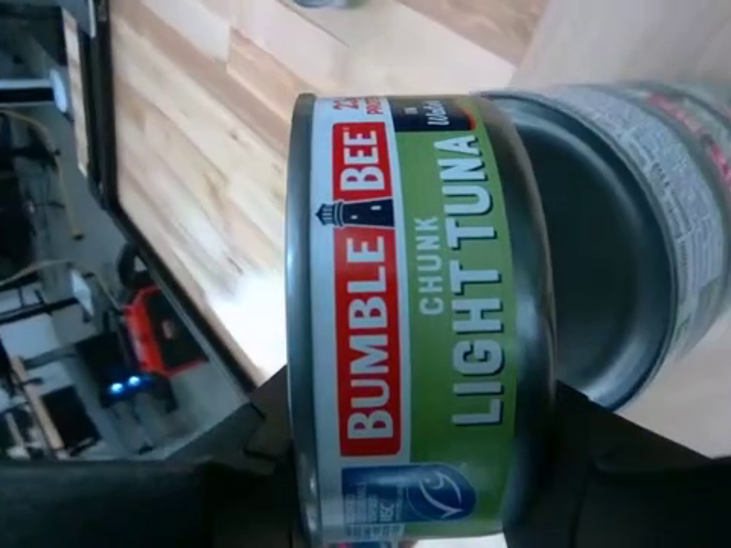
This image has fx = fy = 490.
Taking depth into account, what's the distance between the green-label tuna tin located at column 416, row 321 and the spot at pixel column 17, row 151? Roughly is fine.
roughly 532 centimetres
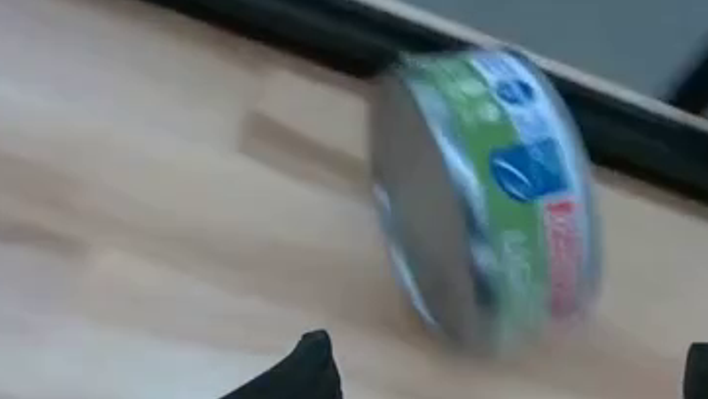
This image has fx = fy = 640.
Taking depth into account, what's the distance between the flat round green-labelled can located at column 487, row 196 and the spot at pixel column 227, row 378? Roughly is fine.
roughly 10 centimetres
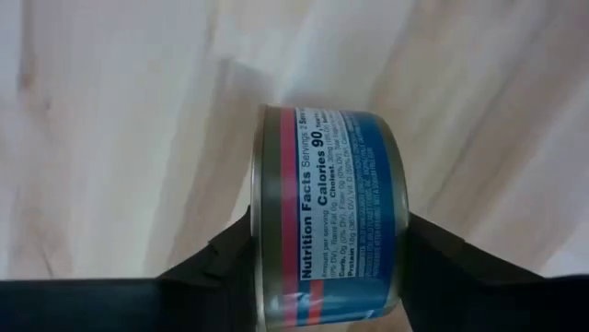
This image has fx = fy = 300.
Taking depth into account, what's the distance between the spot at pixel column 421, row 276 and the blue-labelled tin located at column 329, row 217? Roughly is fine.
roughly 3 centimetres
